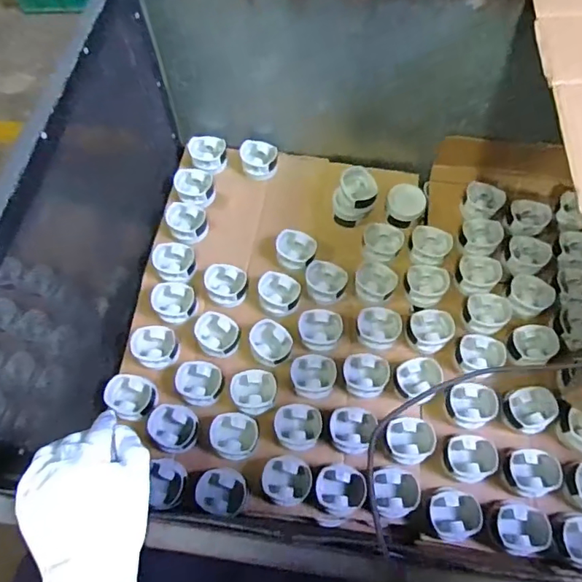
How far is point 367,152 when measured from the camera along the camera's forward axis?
40.71 inches

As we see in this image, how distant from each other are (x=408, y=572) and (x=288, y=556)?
97 mm

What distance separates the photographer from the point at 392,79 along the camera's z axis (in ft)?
2.85

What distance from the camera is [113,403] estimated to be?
0.81 meters

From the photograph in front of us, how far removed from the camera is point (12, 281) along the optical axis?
3.686 feet

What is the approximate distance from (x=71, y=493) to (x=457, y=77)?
0.84 m

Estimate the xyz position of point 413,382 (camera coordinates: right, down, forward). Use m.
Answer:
(0.207, 0.155, 0.820)

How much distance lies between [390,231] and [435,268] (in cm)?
11.1

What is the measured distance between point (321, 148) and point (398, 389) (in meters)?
0.53

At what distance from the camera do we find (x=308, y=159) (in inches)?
41.14

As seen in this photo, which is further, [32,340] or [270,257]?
[32,340]

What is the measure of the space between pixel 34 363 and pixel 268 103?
77.5cm

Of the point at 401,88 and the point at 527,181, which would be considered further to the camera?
the point at 527,181

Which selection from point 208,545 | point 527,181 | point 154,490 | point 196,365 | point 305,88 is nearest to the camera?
point 208,545

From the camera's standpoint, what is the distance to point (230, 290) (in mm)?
894

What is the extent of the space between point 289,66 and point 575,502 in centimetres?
86.2

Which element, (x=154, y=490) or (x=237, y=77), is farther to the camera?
(x=237, y=77)

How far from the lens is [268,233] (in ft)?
3.31

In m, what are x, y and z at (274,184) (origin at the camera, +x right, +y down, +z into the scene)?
(-0.035, -0.226, 1.031)

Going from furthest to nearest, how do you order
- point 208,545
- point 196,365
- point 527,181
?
point 527,181
point 196,365
point 208,545

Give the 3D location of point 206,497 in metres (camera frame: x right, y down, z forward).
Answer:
(-0.129, 0.313, 0.736)

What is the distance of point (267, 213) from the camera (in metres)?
1.02

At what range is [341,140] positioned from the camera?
101.4 centimetres
